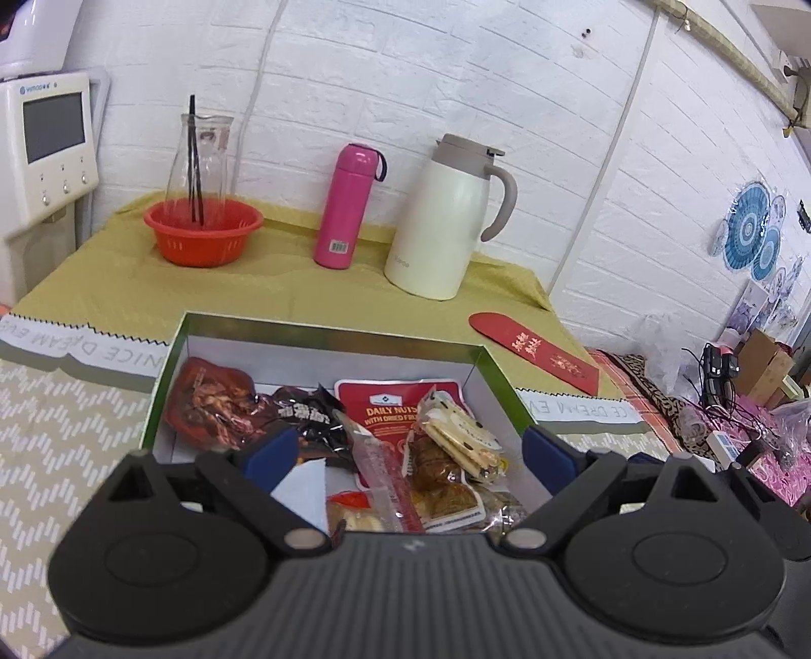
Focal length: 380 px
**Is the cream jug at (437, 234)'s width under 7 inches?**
yes

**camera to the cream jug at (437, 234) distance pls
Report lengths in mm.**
556 millimeters

